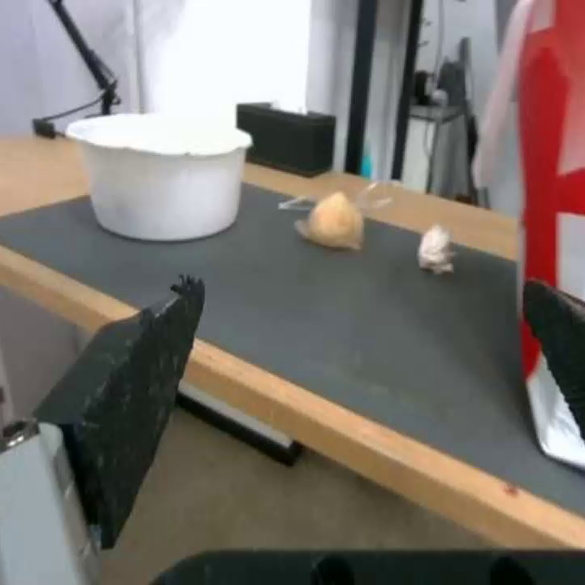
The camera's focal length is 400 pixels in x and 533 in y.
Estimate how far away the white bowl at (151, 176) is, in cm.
48.5
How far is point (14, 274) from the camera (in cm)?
44.0
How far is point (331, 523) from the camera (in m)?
1.198
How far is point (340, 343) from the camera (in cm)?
37.6
